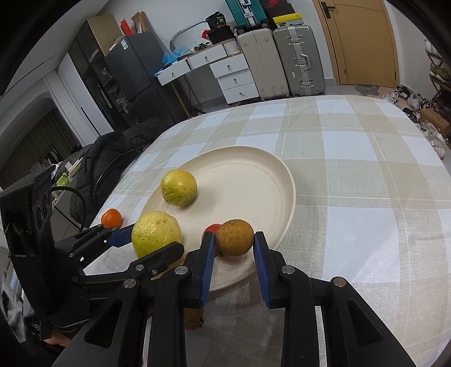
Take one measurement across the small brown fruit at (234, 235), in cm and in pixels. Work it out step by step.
Real size ~ 2.8 cm
Opposite edges: (234, 219), (234, 256)
Apparent size = 256 - 219 = 37 px
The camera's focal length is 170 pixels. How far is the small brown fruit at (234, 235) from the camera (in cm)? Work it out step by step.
Depth = focal length * real size / apparent size = 170 * 2.8 / 37 = 12.9 cm
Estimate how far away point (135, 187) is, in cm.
34.7
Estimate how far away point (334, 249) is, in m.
0.133
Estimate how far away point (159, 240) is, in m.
0.158
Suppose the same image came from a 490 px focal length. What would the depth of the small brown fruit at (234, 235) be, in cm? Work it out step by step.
Depth = focal length * real size / apparent size = 490 * 2.8 / 37 = 37.1 cm
